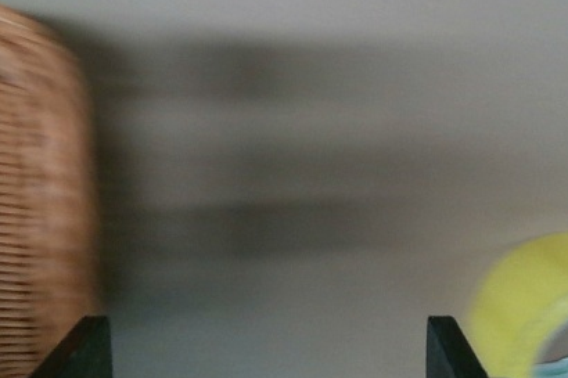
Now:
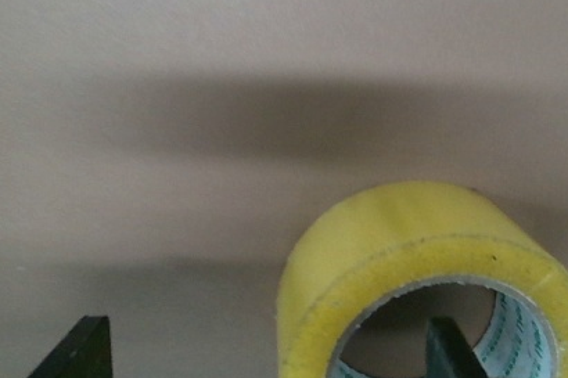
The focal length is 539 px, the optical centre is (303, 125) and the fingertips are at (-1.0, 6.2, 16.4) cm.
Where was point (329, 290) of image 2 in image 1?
[538, 316]
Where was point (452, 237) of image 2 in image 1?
out of view
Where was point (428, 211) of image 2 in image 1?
out of view
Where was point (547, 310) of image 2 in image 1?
out of view
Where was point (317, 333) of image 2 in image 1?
[533, 344]
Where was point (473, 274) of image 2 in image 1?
out of view
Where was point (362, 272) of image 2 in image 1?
[560, 304]
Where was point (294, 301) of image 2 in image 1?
[501, 322]
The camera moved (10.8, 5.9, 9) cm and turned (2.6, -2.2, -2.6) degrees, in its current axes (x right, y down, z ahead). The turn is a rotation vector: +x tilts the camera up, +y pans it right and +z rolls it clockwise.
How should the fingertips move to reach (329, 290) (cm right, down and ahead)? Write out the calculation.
Same point in image 1: (538, 316)
Lens distortion: small
Without the rotation = (538, 316) rotated by (-2.6, 2.2, 2.6) degrees = (558, 359)
Shift in x = 558 − 329 = 229 px
Pixels from centre = 558 − 303 = 255 px
Depth = (focal length × move right − pixels from centre × move ahead) / shift = (539 × 10.8 − 255 × 9) / 229 = (5821.2 − 2295) / 229 = 3526.2 / 229 = 15.4 cm
Right of the camera = (x − centre x) × depth / focal length = (329 − 303) × 15.4 / 539 = 0.7 cm
Down from the camera = (y − centre y) × depth / focal length = (290 − 125) × 15.4 / 539 = 4.7 cm
Offset = (right, down, depth) − fingertips = (0.7, 4.7, 15.4) − (-1.0, 6.2, 16.4) = (1.7, -1.5, -1.0) cm
Between the fingers? maybe
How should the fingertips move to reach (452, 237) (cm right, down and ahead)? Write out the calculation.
Same point in image 1: out of view, so can't triangulate
Depth by eye ≈ 15.2 cm
Right of the camera = (x − centre x) × depth / focal length = (452 − 303) × 15.2 / 539 = 4.2 cm
Down from the camera = (y − centre y) × depth / focal length = (237 − 125) × 15.2 / 539 = 3.2 cm
Offset = (right, down, depth) − fingertips = (4.2, 3.2, 15.2) − (-1.0, 6.2, 16.4) = (5.2, -3.0, -1.2) cm
Between the fingers? no
